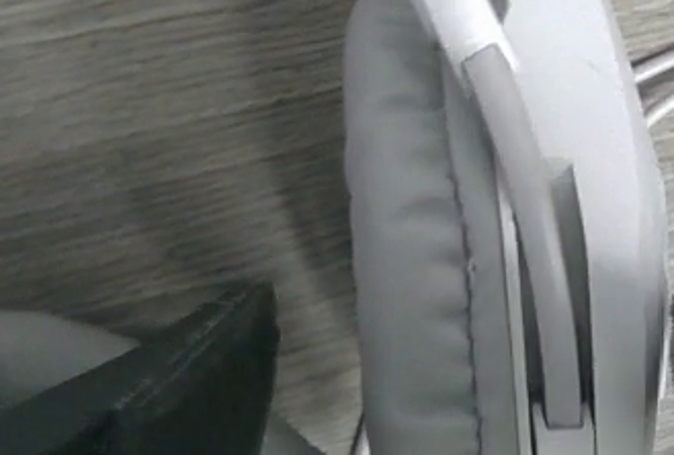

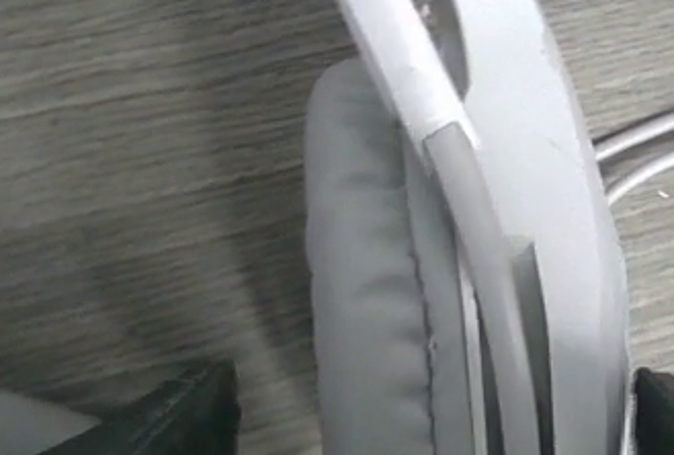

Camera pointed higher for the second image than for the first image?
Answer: yes
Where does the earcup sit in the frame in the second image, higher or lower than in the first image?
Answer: lower
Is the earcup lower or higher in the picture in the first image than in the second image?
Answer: higher
